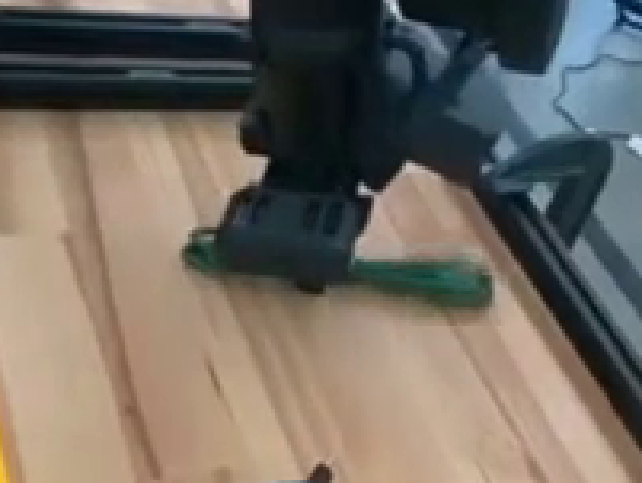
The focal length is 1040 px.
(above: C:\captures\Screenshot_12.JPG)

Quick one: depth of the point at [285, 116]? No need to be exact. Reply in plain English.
I'd estimate 18 in.
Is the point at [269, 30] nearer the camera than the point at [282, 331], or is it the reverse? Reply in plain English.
The point at [269, 30], I think.
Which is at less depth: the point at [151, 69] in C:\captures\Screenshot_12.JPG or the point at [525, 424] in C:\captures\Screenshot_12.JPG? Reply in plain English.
It looks like the point at [525, 424] in C:\captures\Screenshot_12.JPG is nearer.
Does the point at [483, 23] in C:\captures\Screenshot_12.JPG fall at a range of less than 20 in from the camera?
Yep.
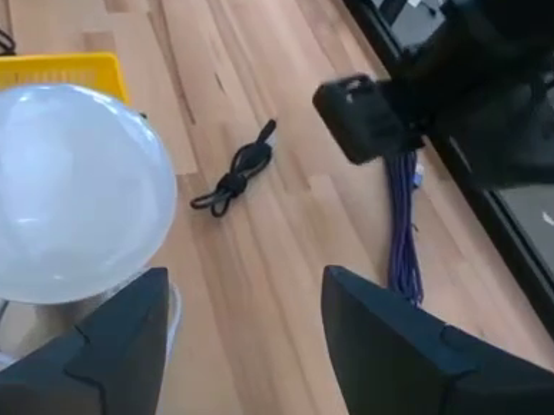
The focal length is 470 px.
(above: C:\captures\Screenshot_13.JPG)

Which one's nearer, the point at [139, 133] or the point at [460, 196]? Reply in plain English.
The point at [139, 133] is closer to the camera.
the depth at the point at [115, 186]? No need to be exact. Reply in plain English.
I'd say 7 in.
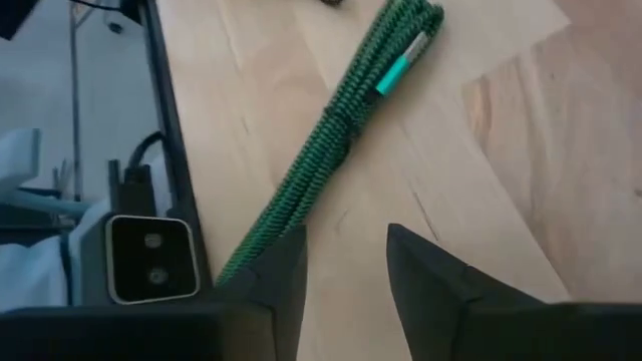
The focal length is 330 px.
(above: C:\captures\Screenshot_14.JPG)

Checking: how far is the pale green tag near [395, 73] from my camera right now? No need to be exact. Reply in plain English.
Roughly 5 in from the viewpoint.
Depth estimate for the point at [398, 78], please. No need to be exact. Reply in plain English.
Roughly 5 in.
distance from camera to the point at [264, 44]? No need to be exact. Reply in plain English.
The depth is 8 in.
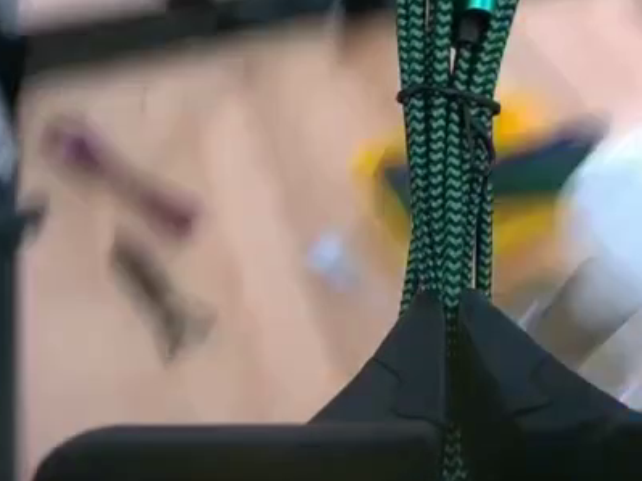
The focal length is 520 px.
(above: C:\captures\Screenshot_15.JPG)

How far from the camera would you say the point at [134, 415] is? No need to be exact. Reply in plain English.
It's roughly 14 in from the lens.
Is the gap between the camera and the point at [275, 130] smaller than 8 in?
Nope.
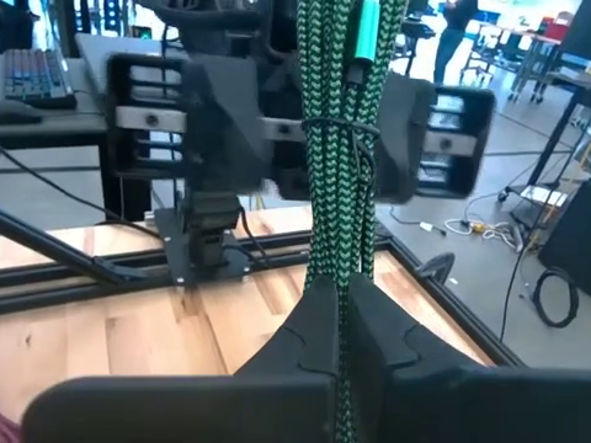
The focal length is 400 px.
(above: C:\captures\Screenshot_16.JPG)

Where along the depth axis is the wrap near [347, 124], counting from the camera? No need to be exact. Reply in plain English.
Looks like 4 in.
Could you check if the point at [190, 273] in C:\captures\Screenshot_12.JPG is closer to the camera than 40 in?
Yep.
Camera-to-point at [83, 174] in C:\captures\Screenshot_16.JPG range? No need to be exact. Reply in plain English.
Looks like 101 in.
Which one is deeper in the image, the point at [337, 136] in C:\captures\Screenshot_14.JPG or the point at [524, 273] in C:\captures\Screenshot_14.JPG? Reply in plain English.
It's the point at [337, 136] in C:\captures\Screenshot_14.JPG.
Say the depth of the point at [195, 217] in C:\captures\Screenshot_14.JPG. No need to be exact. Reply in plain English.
Maybe 7 in.
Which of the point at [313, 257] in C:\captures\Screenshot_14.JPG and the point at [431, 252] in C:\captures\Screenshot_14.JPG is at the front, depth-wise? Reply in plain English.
The nearer one is the point at [431, 252] in C:\captures\Screenshot_14.JPG.
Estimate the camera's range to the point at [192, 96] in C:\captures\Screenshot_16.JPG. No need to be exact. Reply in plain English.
Looks like 7 in.
